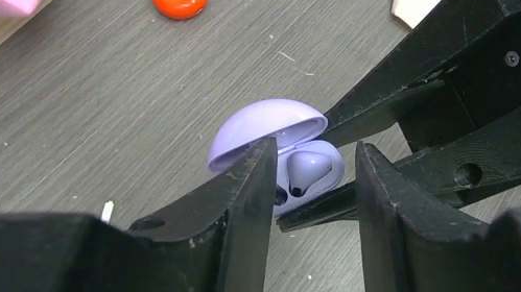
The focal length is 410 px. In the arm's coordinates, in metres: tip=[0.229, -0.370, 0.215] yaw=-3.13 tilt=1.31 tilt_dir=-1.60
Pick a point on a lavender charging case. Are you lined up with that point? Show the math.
Lavender charging case: pixel (311, 167)
Going straight down, the gripper lands at: (312, 150)
Offset right in the image ≈ 0.000 m
Offset up in the image ≈ -0.006 m
Image right, in the arm's axes = (cos(yaw), sin(yaw)) = (cos(-3.13), sin(-3.13)) = (-1.000, -0.012)
Image up, in the arm's axes = (-sin(yaw), cos(yaw)) = (0.012, -1.000)
Move = offset right · image right + offset up · image up = 0.000 · (-1.000, -0.012) + (-0.006) · (0.012, -1.000) = (0.000, 0.006) m
New position = tip + move = (0.229, -0.370) + (0.000, 0.006) = (0.229, -0.364) m
Length of the move = √(0.000² + 0.006²) = 0.006 m
Lined up (within 0.02 m)? 0.006 < 0.02, so yes
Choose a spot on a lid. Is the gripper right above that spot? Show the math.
Lid: pixel (292, 121)
Going straight down, the gripper lands at: (312, 150)
Offset right in the image ≈ -0.008 m
Offset up in the image ≈ 0.008 m
Image right, in the arm's axes = (cos(yaw), sin(yaw)) = (cos(-3.13), sin(-3.13)) = (-1.000, -0.012)
Image up, in the arm's axes = (-sin(yaw), cos(yaw)) = (0.012, -1.000)
Move = offset right · image right + offset up · image up = -0.008 · (-1.000, -0.012) + 0.008 · (0.012, -1.000) = (0.008, -0.008) m
New position = tip + move = (0.229, -0.370) + (0.008, -0.008) = (0.237, -0.378) m
Length of the move = √(0.008² + (-0.008)²) = 0.011 m
Lined up (within 0.02 m)? 0.011 < 0.02, so yes
